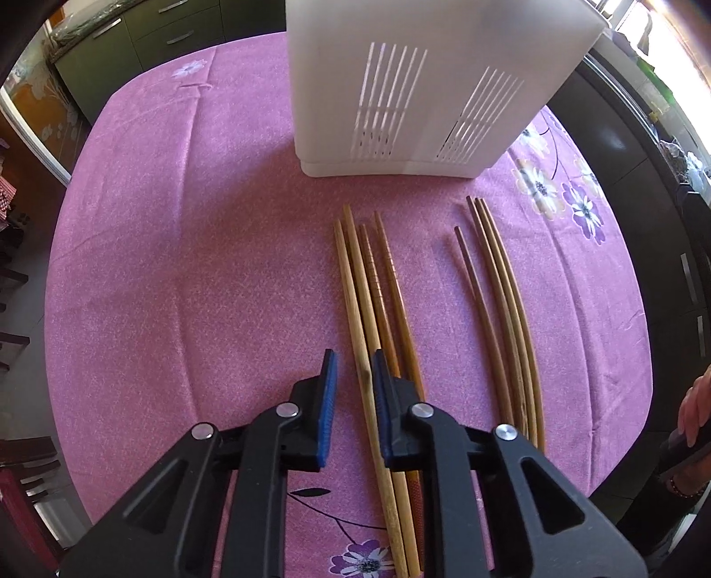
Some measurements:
distance between the white slotted utensil holder at pixel (400, 89) and the pink tablecloth at pixel (178, 267)	151mm.
distance point (353, 158) to point (373, 512)	203mm.
closest to lens, the white slotted utensil holder at pixel (400, 89) or the pink tablecloth at pixel (178, 267)	The white slotted utensil holder.
point (499, 337) camera range	150mm.
farther of point (366, 443) and point (193, 86)	Point (193, 86).
less depth (point (202, 359) vs point (197, 179))	Point (202, 359).
real distance point (366, 443) to point (202, 359)	97mm.
